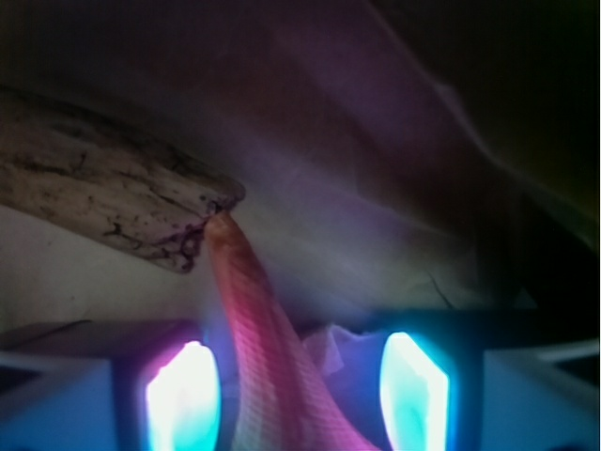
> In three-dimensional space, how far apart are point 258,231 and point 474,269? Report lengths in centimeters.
5.2 centimeters
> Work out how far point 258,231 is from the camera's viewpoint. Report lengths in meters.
0.066 meters
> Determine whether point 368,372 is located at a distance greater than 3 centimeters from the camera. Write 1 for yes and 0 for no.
1
